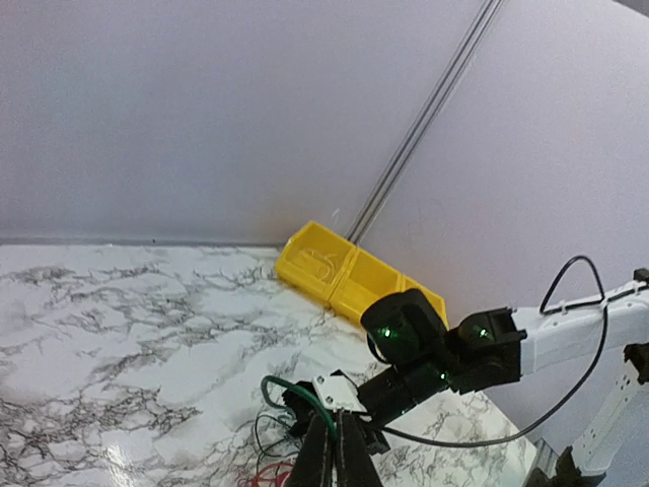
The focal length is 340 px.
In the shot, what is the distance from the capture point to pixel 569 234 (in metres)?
0.60

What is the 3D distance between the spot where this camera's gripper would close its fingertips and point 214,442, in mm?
314

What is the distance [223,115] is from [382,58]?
0.35 m

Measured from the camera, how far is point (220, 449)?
32.3 cm

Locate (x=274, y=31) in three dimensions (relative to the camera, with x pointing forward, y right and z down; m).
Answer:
(0.466, -0.090, -0.348)

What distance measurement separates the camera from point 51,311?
33.5 cm

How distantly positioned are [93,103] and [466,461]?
792mm

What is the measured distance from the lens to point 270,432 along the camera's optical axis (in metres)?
0.38

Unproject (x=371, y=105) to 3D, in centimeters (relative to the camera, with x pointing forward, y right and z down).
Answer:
(69.6, 8.9, -31.5)

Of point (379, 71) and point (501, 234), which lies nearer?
point (379, 71)

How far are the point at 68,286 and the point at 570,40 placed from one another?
1.07m

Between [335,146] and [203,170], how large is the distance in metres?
0.29

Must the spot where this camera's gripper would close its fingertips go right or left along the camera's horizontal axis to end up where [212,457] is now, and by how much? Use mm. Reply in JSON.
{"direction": "left", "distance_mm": 130}

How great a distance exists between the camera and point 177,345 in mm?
416

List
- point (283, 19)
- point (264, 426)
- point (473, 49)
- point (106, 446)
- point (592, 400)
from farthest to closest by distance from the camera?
point (473, 49) > point (592, 400) > point (283, 19) > point (264, 426) > point (106, 446)

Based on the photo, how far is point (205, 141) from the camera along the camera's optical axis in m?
0.53

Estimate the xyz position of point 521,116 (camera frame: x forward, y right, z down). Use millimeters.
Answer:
(657, 435, -305)

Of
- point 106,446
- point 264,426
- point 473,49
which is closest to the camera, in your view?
point 106,446

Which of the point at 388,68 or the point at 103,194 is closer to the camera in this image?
the point at 103,194

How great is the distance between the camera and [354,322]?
66.2 cm

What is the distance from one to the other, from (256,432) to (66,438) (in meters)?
0.22

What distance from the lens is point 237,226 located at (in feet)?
2.28

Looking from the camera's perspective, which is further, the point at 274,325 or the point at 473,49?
the point at 473,49

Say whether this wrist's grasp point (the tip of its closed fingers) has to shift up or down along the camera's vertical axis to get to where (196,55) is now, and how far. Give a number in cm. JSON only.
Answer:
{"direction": "up", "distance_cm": 33.9}

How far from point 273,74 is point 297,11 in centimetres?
11.6

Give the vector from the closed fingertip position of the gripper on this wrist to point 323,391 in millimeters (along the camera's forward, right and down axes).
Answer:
(215, -7, 81)

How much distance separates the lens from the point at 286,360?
19.45 inches
